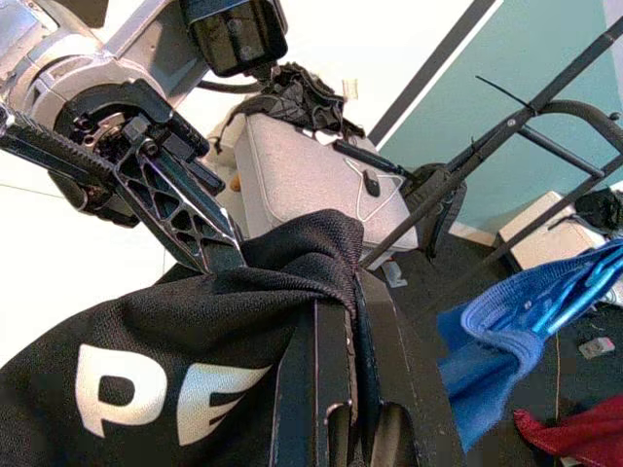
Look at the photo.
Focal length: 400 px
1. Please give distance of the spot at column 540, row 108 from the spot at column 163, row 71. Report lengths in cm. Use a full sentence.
The distance from the spot at column 540, row 108 to the spot at column 163, row 71 is 59.6 centimetres.
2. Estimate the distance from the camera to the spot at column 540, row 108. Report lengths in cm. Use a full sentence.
Along the camera's viewing axis, the spot at column 540, row 108 is 59.7 centimetres out.
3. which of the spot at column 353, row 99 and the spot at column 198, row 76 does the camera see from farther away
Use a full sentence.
Comparing the spot at column 353, row 99 with the spot at column 198, row 76, the object at greater depth is the spot at column 353, row 99.
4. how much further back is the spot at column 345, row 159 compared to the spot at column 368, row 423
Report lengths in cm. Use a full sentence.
The extra depth of the spot at column 345, row 159 over the spot at column 368, row 423 is 106.8 centimetres.
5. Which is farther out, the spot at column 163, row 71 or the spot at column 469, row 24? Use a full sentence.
Of the spot at column 163, row 71 and the spot at column 469, row 24, the more remote from the camera is the spot at column 469, row 24.
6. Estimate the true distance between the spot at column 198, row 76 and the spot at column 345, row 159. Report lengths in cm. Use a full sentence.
The vector from the spot at column 198, row 76 to the spot at column 345, row 159 has a length of 95.4 centimetres.
